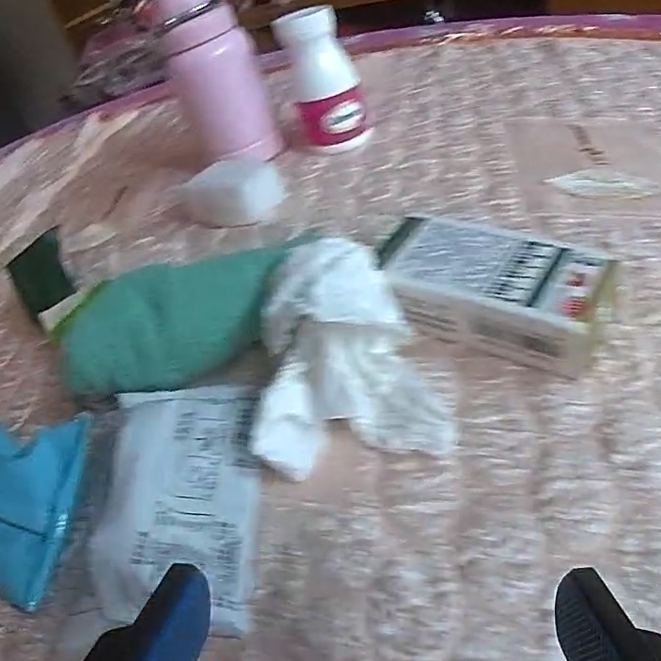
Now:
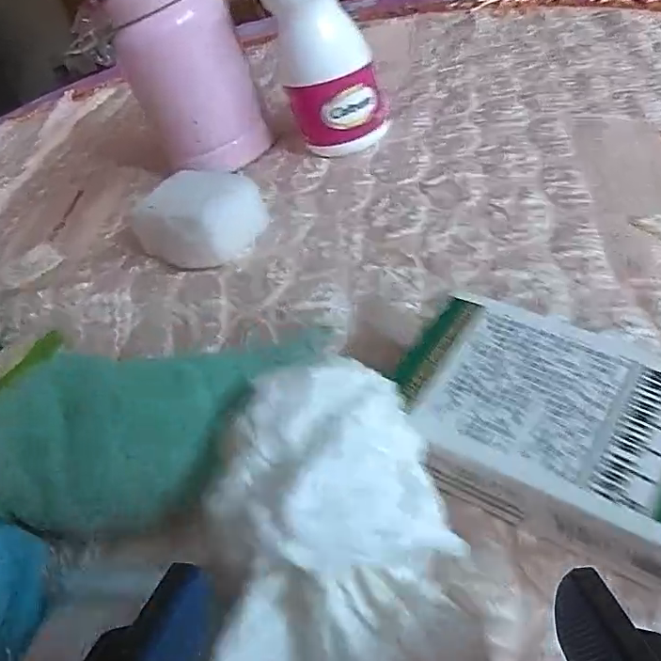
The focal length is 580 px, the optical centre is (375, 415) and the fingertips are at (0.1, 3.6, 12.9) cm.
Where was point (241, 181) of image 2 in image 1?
[266, 167]
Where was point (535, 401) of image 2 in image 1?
[456, 259]
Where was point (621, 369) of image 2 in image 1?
[509, 241]
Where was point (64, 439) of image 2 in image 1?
[156, 318]
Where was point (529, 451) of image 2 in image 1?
[451, 281]
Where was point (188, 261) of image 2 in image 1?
[228, 221]
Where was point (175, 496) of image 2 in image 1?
[237, 332]
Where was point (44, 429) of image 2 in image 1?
[139, 315]
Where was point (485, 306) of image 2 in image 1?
[428, 218]
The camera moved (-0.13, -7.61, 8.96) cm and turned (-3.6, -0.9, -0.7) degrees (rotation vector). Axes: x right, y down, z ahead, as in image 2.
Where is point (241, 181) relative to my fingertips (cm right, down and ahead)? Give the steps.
Same point in image 1: (266, 167)
Lens distortion: too large to triangulate
Depth by eye ≈ 24.3 cm
Right of the camera ≈ -6.1 cm
Down from the camera ≈ -10.6 cm
Offset = (right, down, depth) - fingertips = (-6.1, -10.6, 24.3) - (0.1, 3.6, 12.9) = (-6.2, -14.2, 11.4) cm
Would the fingertips close on that exact spot? no
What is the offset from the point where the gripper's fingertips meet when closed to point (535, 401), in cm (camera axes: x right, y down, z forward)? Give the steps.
Same point in image 1: (456, 259)
Lens distortion: small
Without the rotation = (456, 259) rotated by (3.6, 0.9, 0.7) degrees = (469, 220)
Parallax in y = 220 - 401 = -181 px
Pixels from centre = 220 - 415 = -195 px
Depth = (focal length * move down - pixels from centre * move ahead) / parallax = (580 * (-7.61) - (-195) * 8.96) / (-181) = (-4413.8 - (-1747.2)) / (-181) = -2666.6 / (-181) = 14.7 cm
Right of the camera ≈ 4.2 cm
Down from the camera ≈ -0.4 cm
Offset = (right, down, depth) - fingertips = (4.2, -0.4, 14.7) - (0.1, 3.6, 12.9) = (4.1, -4.0, 1.8) cm
Would the fingertips close on that exact spot? no
